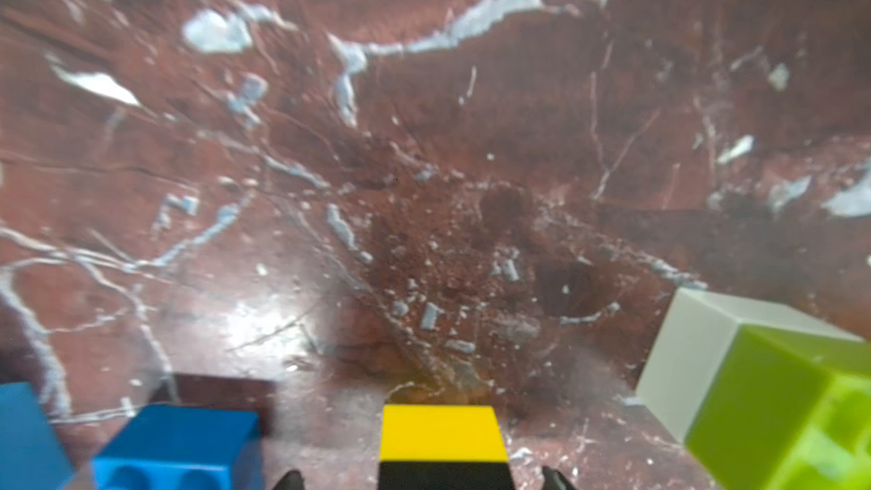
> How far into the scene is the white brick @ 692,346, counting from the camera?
8.8 centimetres
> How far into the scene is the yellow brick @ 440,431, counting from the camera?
9.0 centimetres
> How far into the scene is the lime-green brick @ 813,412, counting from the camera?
6.2 centimetres
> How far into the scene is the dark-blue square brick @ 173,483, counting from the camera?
8.7 centimetres
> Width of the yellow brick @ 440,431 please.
1.5 centimetres
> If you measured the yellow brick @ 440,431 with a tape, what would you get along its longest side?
3.0 centimetres
